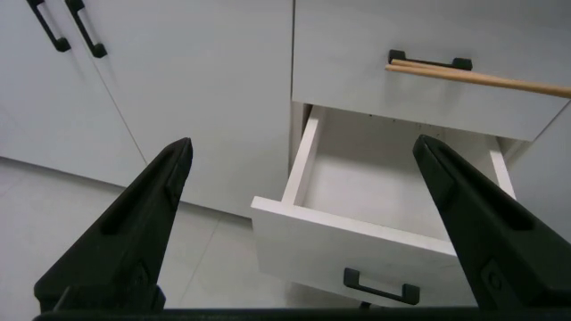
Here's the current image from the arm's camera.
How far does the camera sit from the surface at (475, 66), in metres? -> It's roughly 0.385 m from the lens.
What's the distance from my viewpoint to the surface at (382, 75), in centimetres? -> Estimated at 42.5 cm.
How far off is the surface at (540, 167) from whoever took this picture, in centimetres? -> Roughly 47.0 cm.
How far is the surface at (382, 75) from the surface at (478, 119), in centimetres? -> It's about 16.2 cm.
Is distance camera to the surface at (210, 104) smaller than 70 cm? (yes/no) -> Yes
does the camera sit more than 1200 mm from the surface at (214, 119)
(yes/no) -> No
